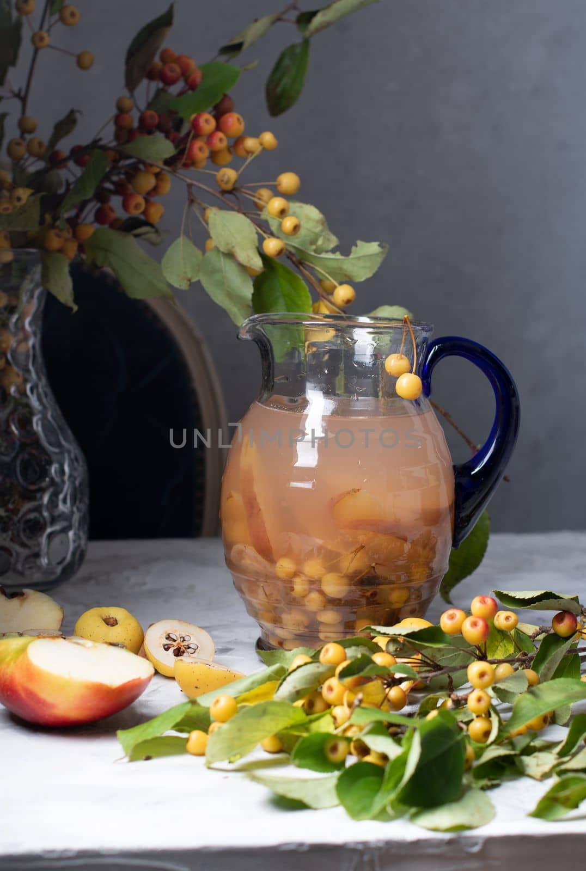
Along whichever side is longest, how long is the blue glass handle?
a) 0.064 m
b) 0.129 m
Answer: b
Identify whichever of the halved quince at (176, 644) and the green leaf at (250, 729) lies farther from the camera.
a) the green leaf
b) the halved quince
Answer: b
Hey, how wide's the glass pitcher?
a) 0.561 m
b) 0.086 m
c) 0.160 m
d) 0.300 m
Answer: c
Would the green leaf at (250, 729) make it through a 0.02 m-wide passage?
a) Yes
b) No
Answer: b
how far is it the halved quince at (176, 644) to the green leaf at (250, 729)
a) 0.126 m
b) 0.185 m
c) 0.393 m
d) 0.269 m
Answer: b
